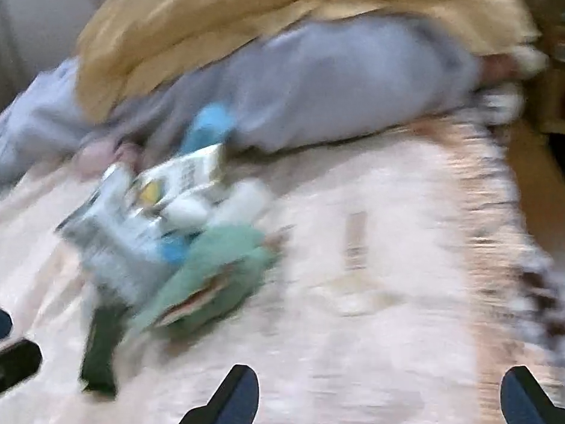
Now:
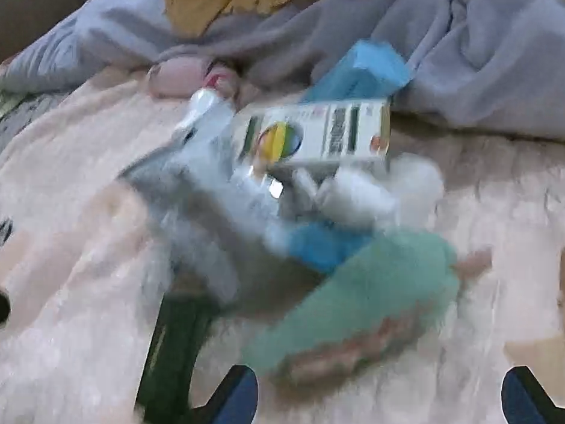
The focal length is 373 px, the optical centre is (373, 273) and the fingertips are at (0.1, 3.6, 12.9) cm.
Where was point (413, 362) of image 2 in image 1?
[244, 311]
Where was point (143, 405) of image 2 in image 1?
[85, 380]
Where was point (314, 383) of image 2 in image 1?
[182, 337]
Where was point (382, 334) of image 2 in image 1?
[208, 292]
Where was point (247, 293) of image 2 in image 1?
[144, 292]
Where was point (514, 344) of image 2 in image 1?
[315, 286]
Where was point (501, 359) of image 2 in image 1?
[306, 297]
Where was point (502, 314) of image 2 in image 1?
[307, 268]
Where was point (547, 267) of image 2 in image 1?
[340, 228]
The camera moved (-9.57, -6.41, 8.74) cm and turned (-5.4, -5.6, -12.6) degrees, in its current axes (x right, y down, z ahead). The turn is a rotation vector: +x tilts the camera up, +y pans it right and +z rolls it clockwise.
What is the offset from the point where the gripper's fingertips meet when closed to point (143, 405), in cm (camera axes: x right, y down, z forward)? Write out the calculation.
Match in image 1: (85, 380)
Lens distortion: too large to triangulate
Depth ≈ 16.8 cm
Right of the camera ≈ -12.7 cm
Down from the camera ≈ 7.3 cm
Offset = (right, down, depth) − fingertips = (-12.7, 7.3, 16.8) − (0.1, 3.6, 12.9) = (-12.8, 3.7, 3.9) cm
If I closed now, would that point be between the fingertips? no
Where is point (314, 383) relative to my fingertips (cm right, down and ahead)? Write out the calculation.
Match in image 1: (182, 337)
Lens distortion: significant, but it mostly cancels in the depth
Without the rotation = (182, 337) rotated by (5.4, 5.6, 12.6) degrees = (222, 263)
Shift in y = 263 − 383 = -120 px
Pixels from centre = 263 − 273 = -10 px
Depth = (focal length × move down − pixels from centre × move ahead) ÷ shift = (373 × (-6.41) − (-10) × 8.74) ÷ (-120) = (-2390.93 − (-87.4)) ÷ (-120) = -2303.53 ÷ (-120) = 19.2 cm
Right of the camera ≈ -3.2 cm
Down from the camera ≈ 5.9 cm
Offset = (right, down, depth) − fingertips = (-3.2, 5.9, 19.2) − (0.1, 3.6, 12.9) = (-3.3, 2.3, 6.3) cm
If I closed now, would that point be between the fingertips? no
